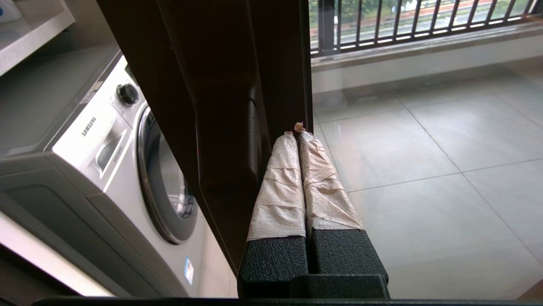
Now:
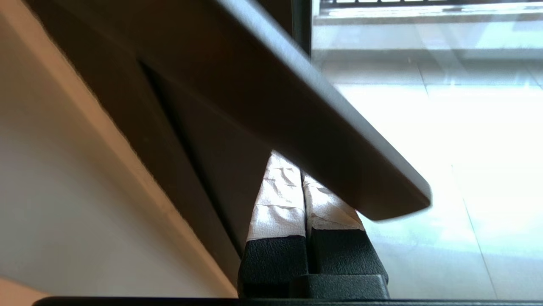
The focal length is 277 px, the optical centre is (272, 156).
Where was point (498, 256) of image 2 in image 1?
[390, 267]
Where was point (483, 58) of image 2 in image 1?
[367, 91]
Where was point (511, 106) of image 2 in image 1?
[392, 129]
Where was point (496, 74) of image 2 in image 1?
[378, 103]
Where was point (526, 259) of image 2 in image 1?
[412, 264]
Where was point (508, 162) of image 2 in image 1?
[393, 179]
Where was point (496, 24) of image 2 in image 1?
[367, 64]
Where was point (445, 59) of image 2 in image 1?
[338, 96]
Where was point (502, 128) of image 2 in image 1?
[386, 150]
